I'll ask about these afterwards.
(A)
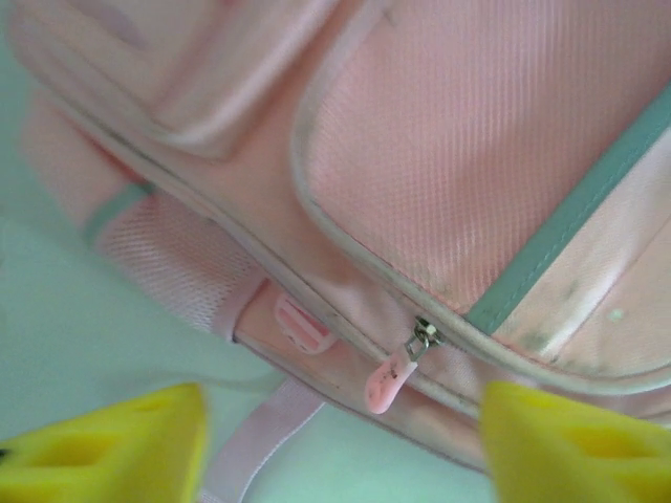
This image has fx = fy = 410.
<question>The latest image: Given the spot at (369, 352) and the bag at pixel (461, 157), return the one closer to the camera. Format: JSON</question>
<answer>{"estimate": "bag at pixel (461, 157)"}</answer>
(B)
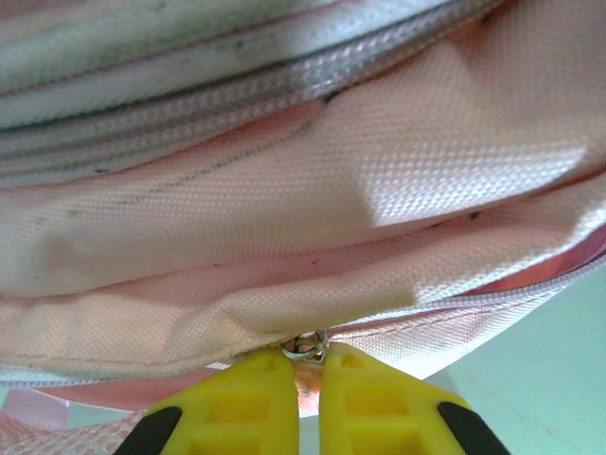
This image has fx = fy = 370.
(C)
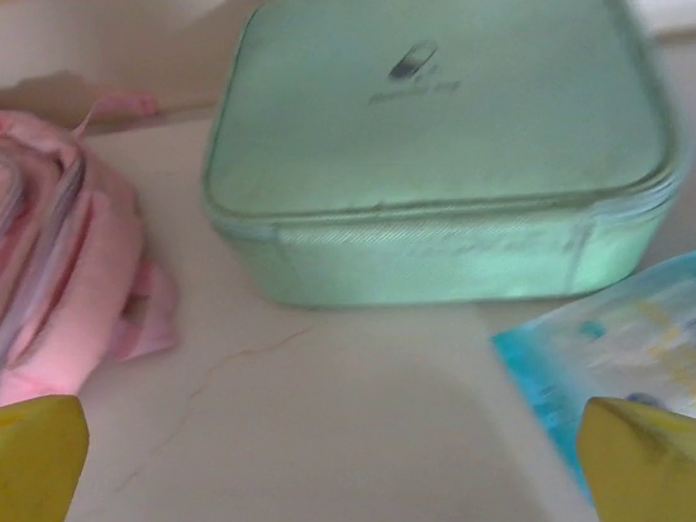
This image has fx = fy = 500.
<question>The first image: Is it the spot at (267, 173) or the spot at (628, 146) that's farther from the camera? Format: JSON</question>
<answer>{"estimate": "spot at (267, 173)"}</answer>
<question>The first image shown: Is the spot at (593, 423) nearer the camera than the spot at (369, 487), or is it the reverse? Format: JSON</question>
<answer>{"estimate": "spot at (593, 423)"}</answer>
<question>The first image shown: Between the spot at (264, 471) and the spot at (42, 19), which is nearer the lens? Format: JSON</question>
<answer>{"estimate": "spot at (42, 19)"}</answer>
